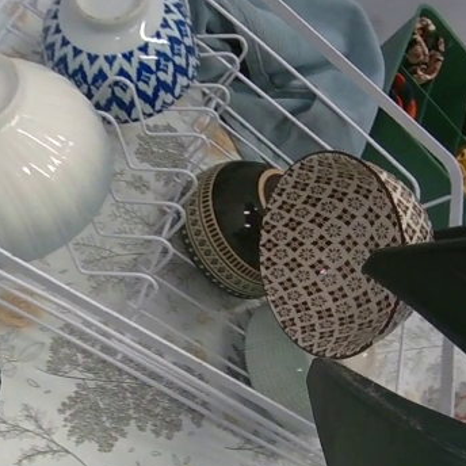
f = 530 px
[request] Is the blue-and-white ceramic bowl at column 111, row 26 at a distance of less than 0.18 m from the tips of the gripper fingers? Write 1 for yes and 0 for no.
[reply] 0
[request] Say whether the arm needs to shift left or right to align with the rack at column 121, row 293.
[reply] left
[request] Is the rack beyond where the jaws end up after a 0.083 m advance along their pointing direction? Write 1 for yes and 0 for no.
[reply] 1
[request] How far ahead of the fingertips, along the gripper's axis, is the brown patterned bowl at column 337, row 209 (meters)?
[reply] I'd say 0.155 m.
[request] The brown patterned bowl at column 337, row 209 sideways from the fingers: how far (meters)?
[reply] Best guess: 0.103 m right.
